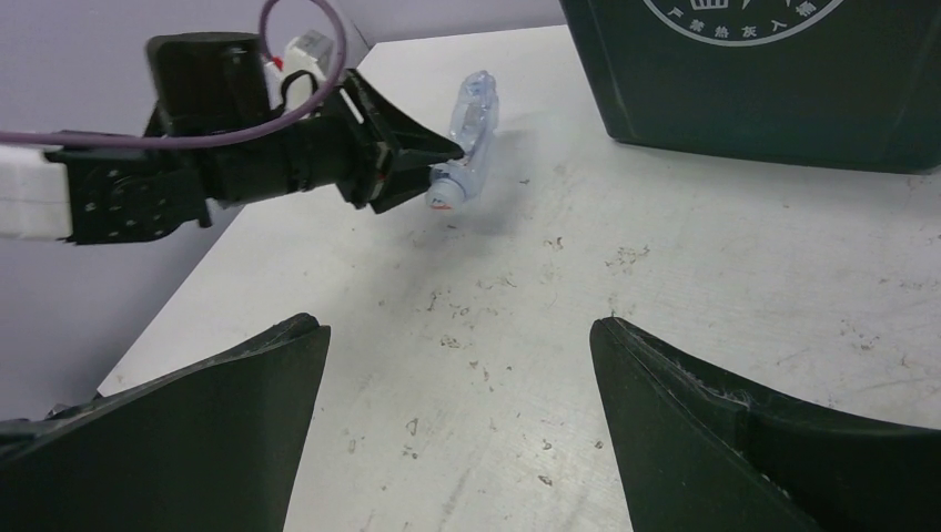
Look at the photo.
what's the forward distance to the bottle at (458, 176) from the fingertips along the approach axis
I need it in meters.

0.259

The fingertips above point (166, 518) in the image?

yes

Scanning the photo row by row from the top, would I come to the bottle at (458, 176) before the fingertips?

yes

